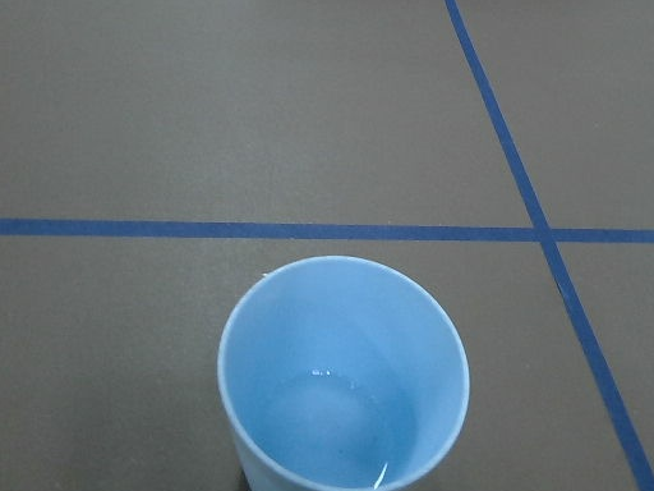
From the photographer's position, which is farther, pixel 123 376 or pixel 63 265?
pixel 63 265

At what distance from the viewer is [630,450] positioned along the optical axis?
0.863 ft

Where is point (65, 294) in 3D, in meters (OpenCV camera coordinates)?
(-0.118, 0.022, 0.275)

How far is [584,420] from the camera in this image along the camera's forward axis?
0.27m

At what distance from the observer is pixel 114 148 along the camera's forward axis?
1.093 feet

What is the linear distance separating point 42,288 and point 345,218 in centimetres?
15.2

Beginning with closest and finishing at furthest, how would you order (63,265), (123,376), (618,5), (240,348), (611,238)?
(240,348), (123,376), (63,265), (611,238), (618,5)

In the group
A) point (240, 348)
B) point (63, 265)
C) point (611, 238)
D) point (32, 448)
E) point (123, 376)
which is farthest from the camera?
point (611, 238)

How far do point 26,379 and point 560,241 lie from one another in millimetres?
278

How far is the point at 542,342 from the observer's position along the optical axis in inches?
11.50

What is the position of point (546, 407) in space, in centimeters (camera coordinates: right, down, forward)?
(10.1, 7.5, 27.1)

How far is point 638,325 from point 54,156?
1.068 ft

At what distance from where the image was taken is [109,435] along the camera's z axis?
240 millimetres

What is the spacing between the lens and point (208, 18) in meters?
0.42

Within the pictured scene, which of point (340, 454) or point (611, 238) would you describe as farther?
point (611, 238)

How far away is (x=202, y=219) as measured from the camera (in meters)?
0.31

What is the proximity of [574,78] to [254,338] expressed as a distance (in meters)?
0.36

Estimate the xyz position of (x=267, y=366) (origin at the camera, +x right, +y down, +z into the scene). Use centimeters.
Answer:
(-2.3, 4.6, 22.8)

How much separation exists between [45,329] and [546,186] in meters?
0.29

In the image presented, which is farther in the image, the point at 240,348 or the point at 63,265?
the point at 63,265

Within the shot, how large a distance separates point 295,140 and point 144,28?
0.14 m

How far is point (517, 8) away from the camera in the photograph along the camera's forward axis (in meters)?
0.50

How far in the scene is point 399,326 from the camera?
0.21m
